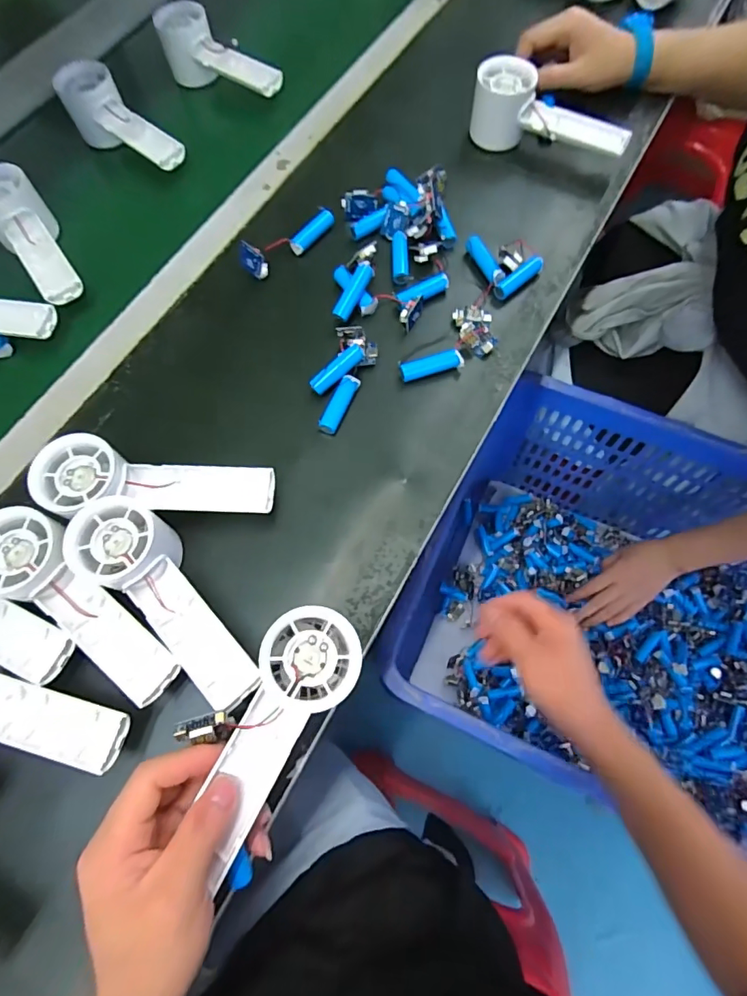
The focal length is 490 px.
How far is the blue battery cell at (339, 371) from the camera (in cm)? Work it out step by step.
Opposite edges: (312, 391), (363, 345)
Physical size ≈ 5.7 cm
Size in the image = √((363 − 312)² + (391 − 345)²) = 69 px
Distance from the camera = focal length × physical size / size in the image = 490 × 5.7 / 69 = 40.5 cm
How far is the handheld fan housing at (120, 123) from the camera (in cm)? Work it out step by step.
Opposite edges: (64, 65), (169, 172)
Physical size ≈ 15.6 cm
Size in the image = √((169 − 64)² + (172 − 65)²) = 150 px
Distance from the camera = focal length × physical size / size in the image = 490 × 15.6 / 150 = 51.0 cm
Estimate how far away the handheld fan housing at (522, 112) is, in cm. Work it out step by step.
Opposite edges: (469, 127), (632, 133)
Physical size ≈ 16.2 cm
Size in the image = √((632 − 469)² + (133 − 127)²) = 163 px
Distance from the camera = focal length × physical size / size in the image = 490 × 16.2 / 163 = 48.7 cm
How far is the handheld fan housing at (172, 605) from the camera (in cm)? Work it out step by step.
Opposite edges: (80, 510), (258, 686)
Physical size ≈ 17.0 cm
Size in the image = √((258 − 80)² + (686 − 510)²) = 250 px
Distance from the camera = focal length × physical size / size in the image = 490 × 17.0 / 250 = 33.3 cm
